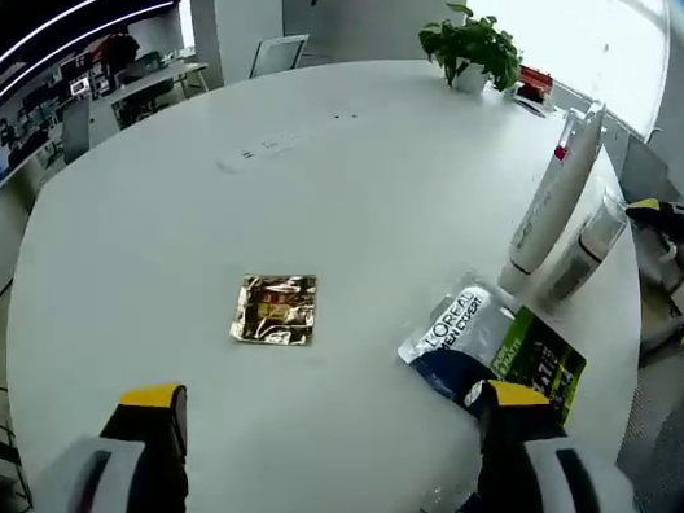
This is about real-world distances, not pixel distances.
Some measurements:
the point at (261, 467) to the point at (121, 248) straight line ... 290 millimeters
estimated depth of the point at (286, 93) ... 610 millimeters
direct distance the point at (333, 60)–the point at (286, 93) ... 2713 millimeters
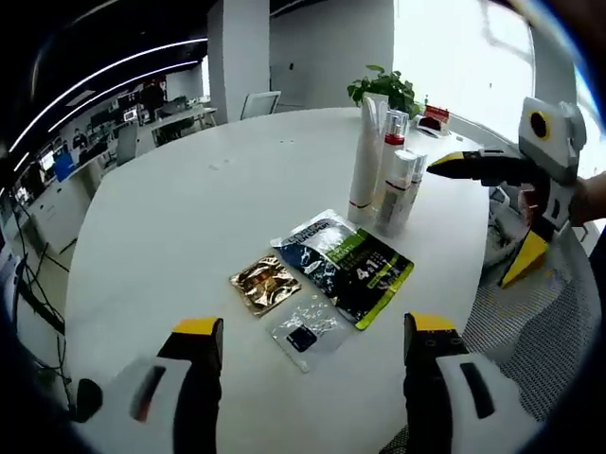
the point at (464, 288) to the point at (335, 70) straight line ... 3095 millimeters
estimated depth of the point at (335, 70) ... 2222 millimeters
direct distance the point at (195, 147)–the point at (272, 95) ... 823 millimeters
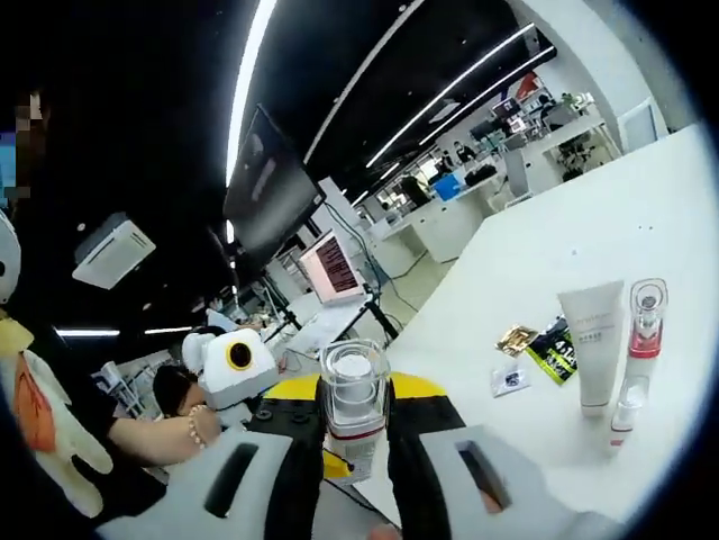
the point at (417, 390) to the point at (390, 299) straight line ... 3341 millimeters
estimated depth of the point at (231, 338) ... 192 millimeters
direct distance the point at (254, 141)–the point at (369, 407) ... 750 millimeters
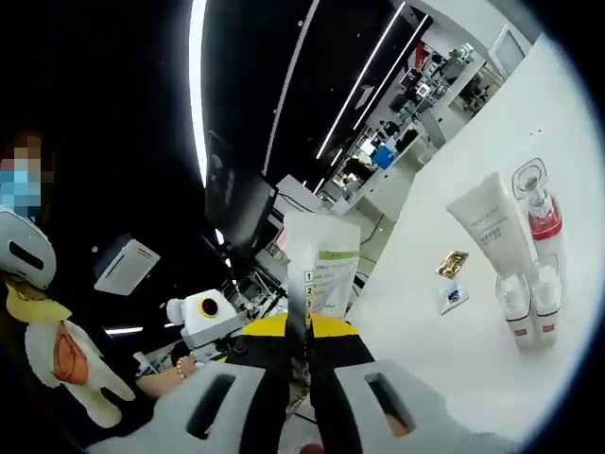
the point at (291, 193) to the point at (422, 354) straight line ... 5165 millimeters
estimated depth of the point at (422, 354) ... 230 millimeters
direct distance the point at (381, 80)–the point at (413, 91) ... 1910 millimeters
